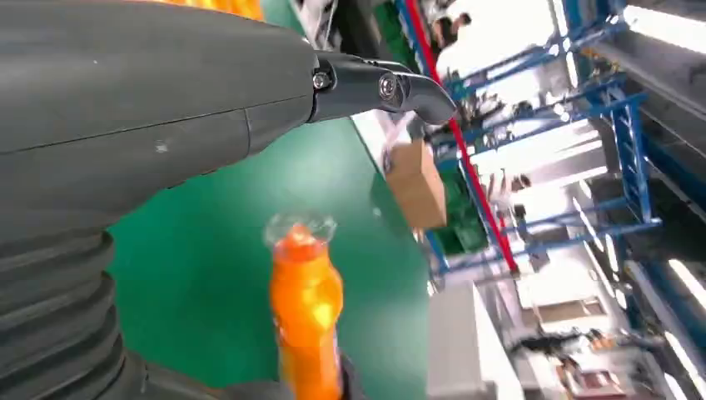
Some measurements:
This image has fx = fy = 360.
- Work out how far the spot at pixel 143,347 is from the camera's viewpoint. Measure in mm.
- 318 mm.
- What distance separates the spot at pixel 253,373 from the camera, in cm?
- 42.1 cm.
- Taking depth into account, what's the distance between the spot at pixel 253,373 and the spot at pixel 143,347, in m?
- 0.143 m.
